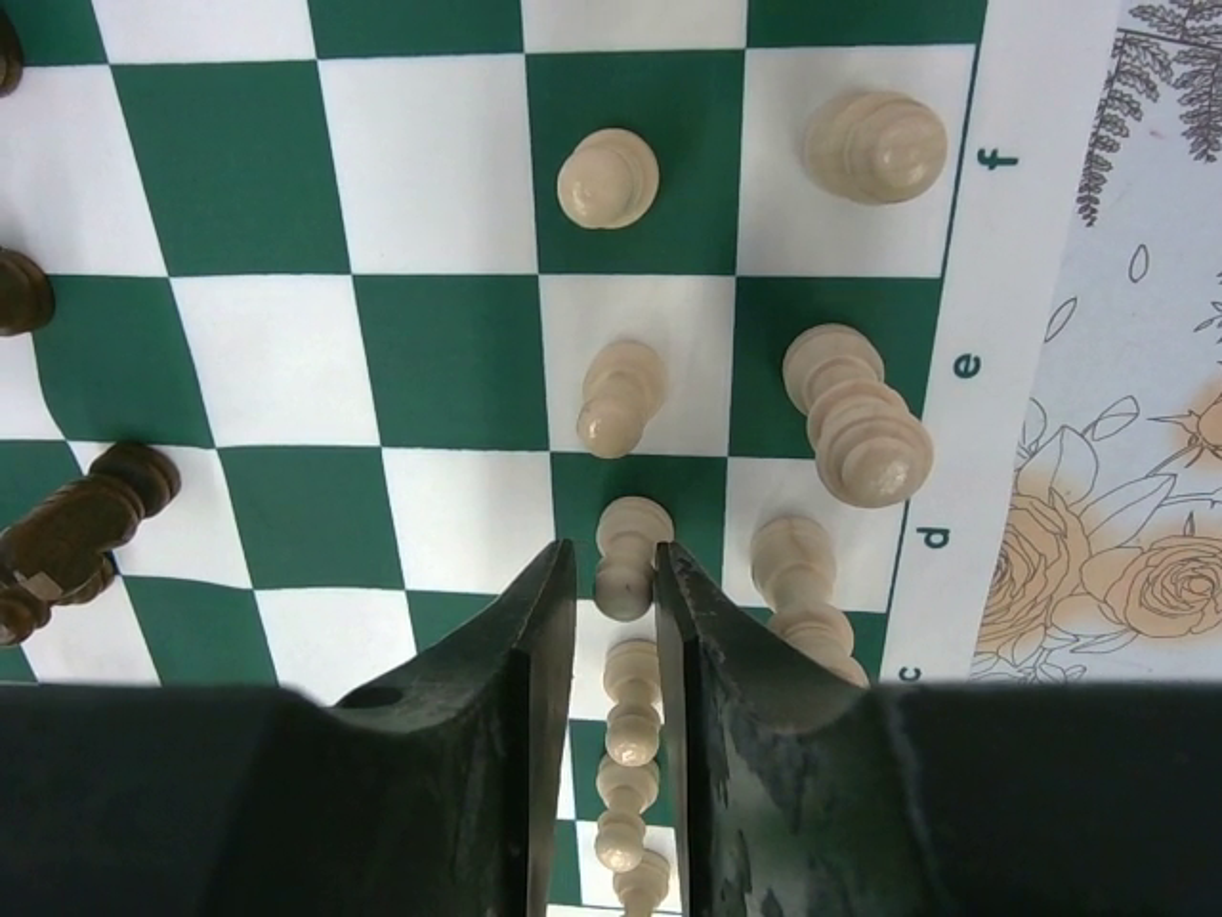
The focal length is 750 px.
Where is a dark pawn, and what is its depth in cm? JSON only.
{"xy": [27, 300], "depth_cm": 14.9}
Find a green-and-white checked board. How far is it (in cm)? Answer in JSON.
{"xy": [329, 291], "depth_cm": 14.7}
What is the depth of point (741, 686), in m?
0.078
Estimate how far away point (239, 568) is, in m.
0.178
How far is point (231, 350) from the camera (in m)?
0.154
